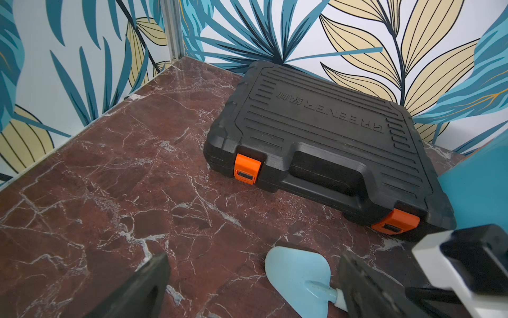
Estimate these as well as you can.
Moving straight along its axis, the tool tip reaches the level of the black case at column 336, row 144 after twenty centimetres.
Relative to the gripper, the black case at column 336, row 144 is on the right.
